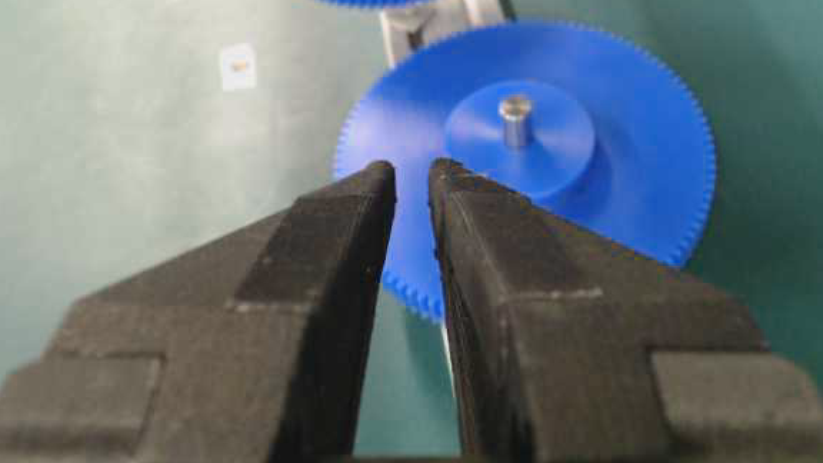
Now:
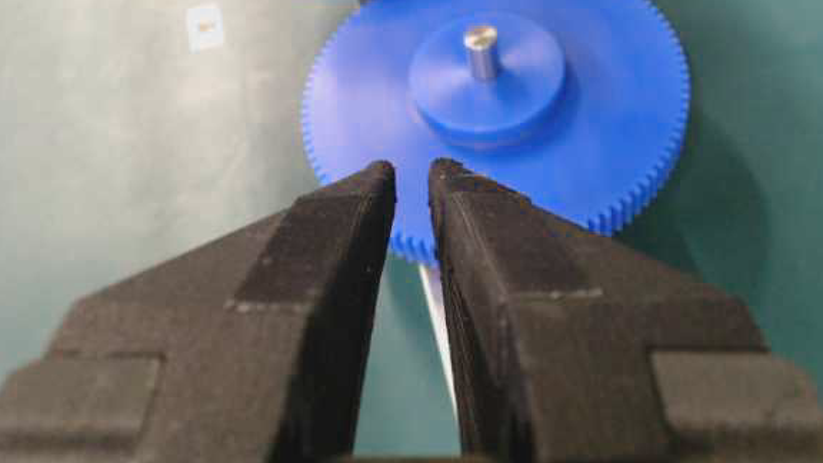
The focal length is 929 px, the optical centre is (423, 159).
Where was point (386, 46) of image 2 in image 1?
[420, 106]
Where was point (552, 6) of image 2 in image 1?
[584, 78]
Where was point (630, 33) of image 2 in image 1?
[660, 111]
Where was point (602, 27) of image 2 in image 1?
[633, 103]
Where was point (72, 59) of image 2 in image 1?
[106, 90]
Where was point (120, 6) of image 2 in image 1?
[156, 40]
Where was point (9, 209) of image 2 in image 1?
[37, 236]
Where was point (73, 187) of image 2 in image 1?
[101, 219]
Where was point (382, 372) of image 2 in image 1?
[398, 427]
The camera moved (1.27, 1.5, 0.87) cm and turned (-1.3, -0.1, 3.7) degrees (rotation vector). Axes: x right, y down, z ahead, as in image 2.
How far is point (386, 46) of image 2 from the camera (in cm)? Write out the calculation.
Same point in image 1: (420, 106)
Lens distortion: small
Without the rotation = (420, 106) rotated by (1.3, 0.1, -3.7) degrees = (418, 85)
Disparity in y = 85 - 46 = 39 px
Pixels from centre = 85 - 159 = -74 px
Depth = (focal length × move down - pixels from centre × move ahead) / disparity = (929 × 1.5 - (-74) × 0.87) / 39 = (1393.5 - (-64.38)) / 39 = 1457.88 / 39 = 37.4 cm
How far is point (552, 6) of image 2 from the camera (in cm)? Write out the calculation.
Same point in image 1: (584, 78)
Lens distortion: small
Without the rotation = (584, 78) rotated by (1.3, 0.1, -3.7) degrees = (580, 46)
Disparity in y = 46 - 6 = 40 px
Pixels from centre = 46 - 159 = -113 px
Depth = (focal length × move down - pixels from centre × move ahead) / disparity = (929 × 1.5 - (-113) × 0.87) / 40 = (1393.5 - (-98.31)) / 40 = 1491.81 / 40 = 37.3 cm
